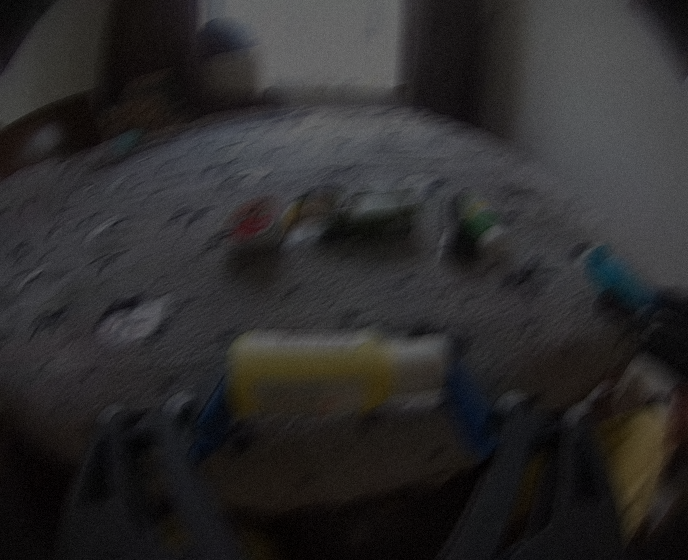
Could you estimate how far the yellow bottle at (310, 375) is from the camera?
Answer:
about 81 mm
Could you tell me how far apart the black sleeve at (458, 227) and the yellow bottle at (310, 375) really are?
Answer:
about 234 mm
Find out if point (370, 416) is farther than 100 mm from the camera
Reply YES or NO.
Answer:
YES
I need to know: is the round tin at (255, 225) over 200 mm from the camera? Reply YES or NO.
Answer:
YES
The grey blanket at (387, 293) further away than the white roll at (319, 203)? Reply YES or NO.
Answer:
NO
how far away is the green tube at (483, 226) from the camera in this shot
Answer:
about 277 mm
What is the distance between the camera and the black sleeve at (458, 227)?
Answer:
about 257 mm
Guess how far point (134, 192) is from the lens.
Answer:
about 438 mm
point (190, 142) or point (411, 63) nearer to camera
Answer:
point (190, 142)
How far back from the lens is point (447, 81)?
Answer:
about 1247 mm
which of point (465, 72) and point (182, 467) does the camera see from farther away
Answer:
point (465, 72)
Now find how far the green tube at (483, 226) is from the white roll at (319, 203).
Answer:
about 193 mm
